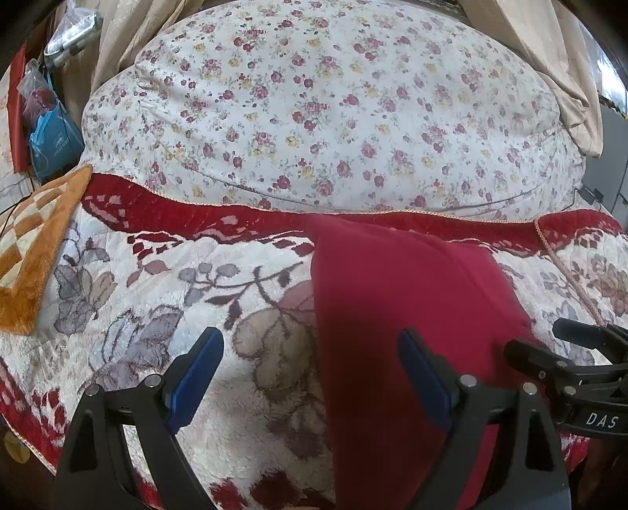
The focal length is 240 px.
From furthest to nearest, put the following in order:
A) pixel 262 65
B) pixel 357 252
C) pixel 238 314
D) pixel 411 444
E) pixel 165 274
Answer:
pixel 262 65 > pixel 165 274 > pixel 238 314 > pixel 357 252 > pixel 411 444

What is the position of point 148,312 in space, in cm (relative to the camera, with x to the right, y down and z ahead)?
(-17.2, 5.2, 21.1)

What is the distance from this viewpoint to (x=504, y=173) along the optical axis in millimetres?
395

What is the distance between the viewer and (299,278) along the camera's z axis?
0.859 feet

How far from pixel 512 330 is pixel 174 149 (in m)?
0.580

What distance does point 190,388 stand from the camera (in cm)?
7.2

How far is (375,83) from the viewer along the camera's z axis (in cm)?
36.7

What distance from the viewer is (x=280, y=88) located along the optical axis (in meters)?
0.382

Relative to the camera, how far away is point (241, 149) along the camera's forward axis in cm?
39.8

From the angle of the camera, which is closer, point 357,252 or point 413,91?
point 357,252

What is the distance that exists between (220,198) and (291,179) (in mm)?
143

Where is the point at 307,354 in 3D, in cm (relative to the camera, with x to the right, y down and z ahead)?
(-0.2, 7.4, 18.6)

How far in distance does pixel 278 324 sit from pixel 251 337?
28 millimetres

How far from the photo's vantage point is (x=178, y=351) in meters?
0.179

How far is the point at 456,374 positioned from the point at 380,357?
2.34 inches

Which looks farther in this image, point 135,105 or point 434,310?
point 135,105

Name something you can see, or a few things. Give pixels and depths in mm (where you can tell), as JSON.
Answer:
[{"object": "orange checked mat", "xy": [35, 243]}, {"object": "big floral-print duvet", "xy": [334, 118], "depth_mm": 384}]

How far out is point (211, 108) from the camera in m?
0.398
